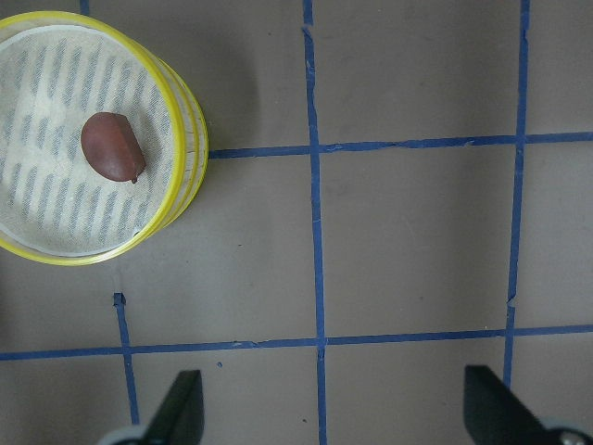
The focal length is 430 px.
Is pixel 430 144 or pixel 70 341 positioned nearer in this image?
pixel 430 144

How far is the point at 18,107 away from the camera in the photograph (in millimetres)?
403

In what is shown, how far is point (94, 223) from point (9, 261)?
187 millimetres

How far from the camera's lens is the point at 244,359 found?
549 millimetres

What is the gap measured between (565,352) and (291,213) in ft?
1.29

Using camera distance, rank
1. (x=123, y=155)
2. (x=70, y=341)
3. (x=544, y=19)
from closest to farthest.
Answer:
(x=123, y=155), (x=544, y=19), (x=70, y=341)

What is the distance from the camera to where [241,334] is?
54.3cm

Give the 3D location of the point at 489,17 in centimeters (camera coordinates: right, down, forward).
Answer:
(21.0, -22.5, 47.1)

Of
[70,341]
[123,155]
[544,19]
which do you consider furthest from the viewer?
[70,341]

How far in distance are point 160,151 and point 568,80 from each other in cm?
45.3

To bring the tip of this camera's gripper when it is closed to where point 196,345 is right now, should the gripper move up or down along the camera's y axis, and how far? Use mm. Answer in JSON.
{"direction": "down", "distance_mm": 98}

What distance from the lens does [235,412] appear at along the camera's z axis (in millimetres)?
563

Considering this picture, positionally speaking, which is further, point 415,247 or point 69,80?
point 415,247

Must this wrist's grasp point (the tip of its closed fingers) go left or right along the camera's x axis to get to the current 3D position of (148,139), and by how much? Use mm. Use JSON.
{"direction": "left", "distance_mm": 154}

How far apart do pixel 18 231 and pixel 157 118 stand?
173 mm

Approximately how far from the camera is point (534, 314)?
0.54 metres

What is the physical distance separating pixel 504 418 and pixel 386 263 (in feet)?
1.35

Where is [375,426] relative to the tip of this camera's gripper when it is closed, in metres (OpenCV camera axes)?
(0.090, 0.211, 0.407)

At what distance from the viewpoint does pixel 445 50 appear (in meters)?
0.48

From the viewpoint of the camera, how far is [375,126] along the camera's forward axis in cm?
49.2

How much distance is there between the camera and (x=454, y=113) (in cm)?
48.9

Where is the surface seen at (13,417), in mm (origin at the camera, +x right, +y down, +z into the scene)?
(-377, 258, 564)

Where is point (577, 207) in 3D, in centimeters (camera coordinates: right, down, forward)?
(33.3, -1.8, 51.3)

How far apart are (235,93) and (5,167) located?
24.4 centimetres

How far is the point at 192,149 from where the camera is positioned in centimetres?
41.4

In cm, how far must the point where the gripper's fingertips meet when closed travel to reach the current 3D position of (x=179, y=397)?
5.8
